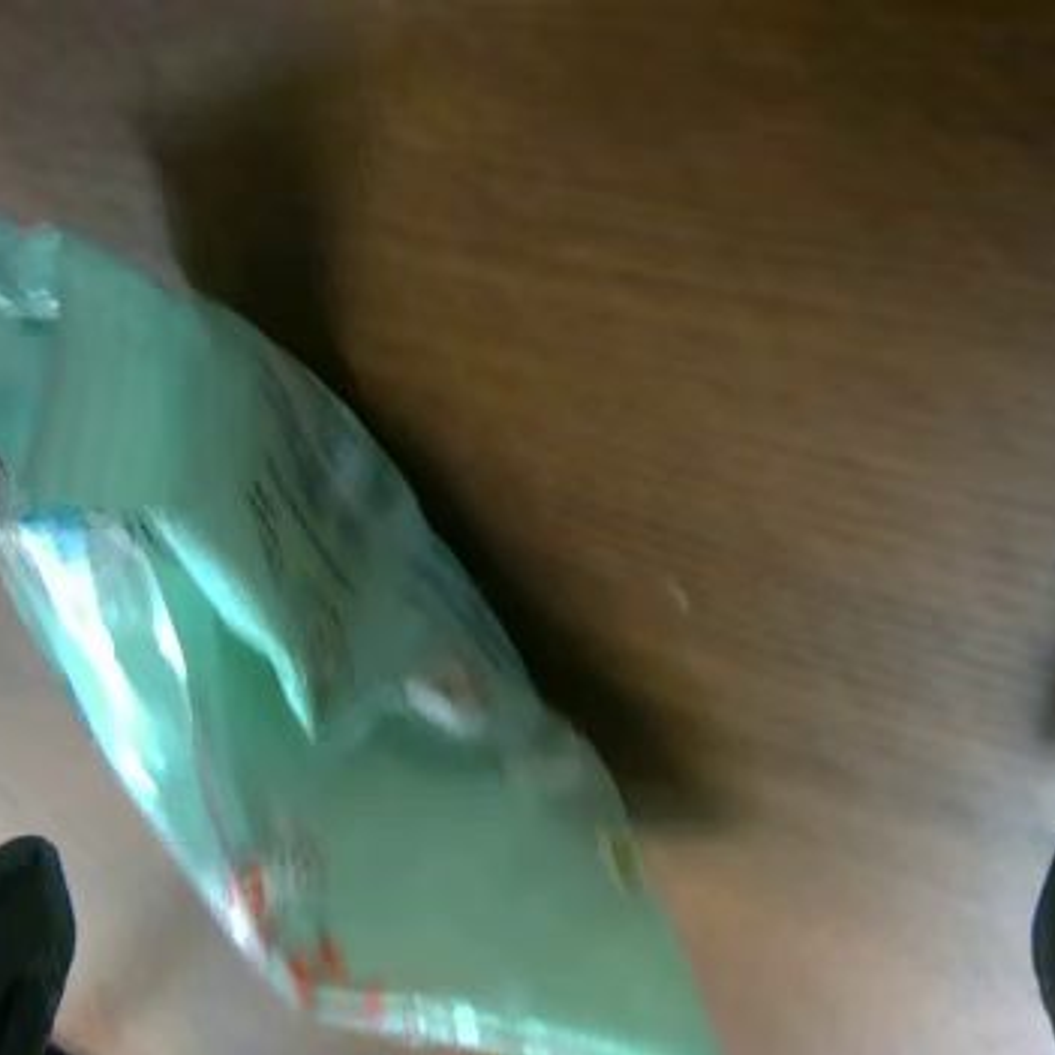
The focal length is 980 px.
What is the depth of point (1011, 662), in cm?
10.1
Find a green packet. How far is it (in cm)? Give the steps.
Position in the image: (377, 801)
Edges: (136, 798), (462, 572)
Span in pixels = √((462 - 136)² + (798 - 572)²) = 397 px
True span ≈ 4.6 cm
Distance from the camera = focal length × true span / span in pixels = 980 × 4.6 / 397 = 11.4 cm
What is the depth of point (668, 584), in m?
0.12
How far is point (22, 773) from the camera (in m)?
0.26
